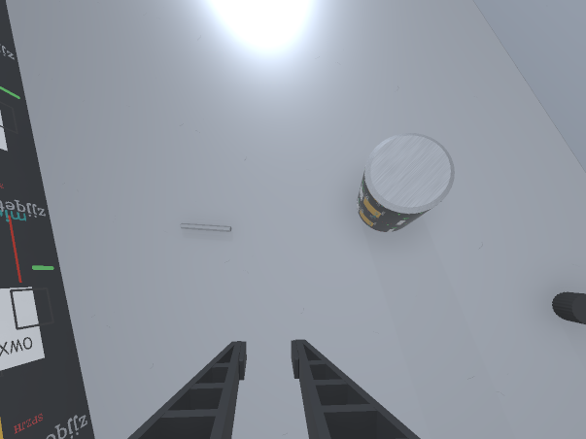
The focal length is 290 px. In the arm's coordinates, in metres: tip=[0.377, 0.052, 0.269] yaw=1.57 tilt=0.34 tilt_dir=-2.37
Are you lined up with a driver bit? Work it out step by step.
Driver bit: pixel (205, 227)
Spot straight below the gripper: (314, 298)
Error right in the picture ≈ -0.138 m
Error up in the picture ≈ 0.092 m
Picture right, in the arm's axes = (cos(yaw), sin(yaw)) = (cos(1.57), sin(1.57)) = (0.001, 1.000)
Picture up, in the arm's axes = (-sin(yaw), cos(yaw)) = (-1.000, 0.001)
Move = error right · picture right + error up · picture up = -0.138 · (0.001, 1.000) + 0.092 · (-1.000, 0.001) = (-0.092, -0.138) m
New position = tip + move = (0.377, 0.052) + (-0.092, -0.138) = (0.285, -0.086) m
Distance to move = √((-0.092)² + (-0.138)²) = 0.166 m
Lined up (within 0.02 m)? 0.166 ≥ 0.02, so no
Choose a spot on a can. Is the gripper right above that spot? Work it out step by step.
Can: pixel (403, 181)
Spot straight below the gripper: (314, 298)
Error right in the picture ≈ 0.083 m
Error up in the picture ≈ 0.101 m
Picture right, in the arm's axes = (cos(yaw), sin(yaw)) = (cos(1.57), sin(1.57)) = (0.001, 1.000)
Picture up, in the arm's axes = (-sin(yaw), cos(yaw)) = (-1.000, 0.001)
Move = error right · picture right + error up · picture up = 0.083 · (0.001, 1.000) + 0.101 · (-1.000, 0.001) = (-0.101, 0.083) m
New position = tip + move = (0.377, 0.052) + (-0.101, 0.083) = (0.276, 0.135) m
Distance to move = √((-0.101)² + 0.083²) = 0.131 m
Lined up (within 0.02 m)? 0.131 ≥ 0.02, so no
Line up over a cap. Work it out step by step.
Cap: pixel (570, 307)
Spot straight below the gripper: (314, 298)
Error right in the picture ≈ 0.239 m
Error up in the picture ≈ -0.005 m
Picture right, in the arm's axes = (cos(yaw), sin(yaw)) = (cos(1.57), sin(1.57)) = (0.001, 1.000)
Picture up, in the arm's axes = (-sin(yaw), cos(yaw)) = (-1.000, 0.001)
Move = error right · picture right + error up · picture up = 0.239 · (0.001, 1.000) + (-0.005) · (-1.000, 0.001) = (0.005, 0.239) m
New position = tip + move = (0.377, 0.052) + (0.005, 0.239) = (0.382, 0.291) m
Distance to move = √(0.005² + 0.239²) = 0.239 m
Already lined up (within 0.02 m)? 0.239 ≥ 0.02, so no
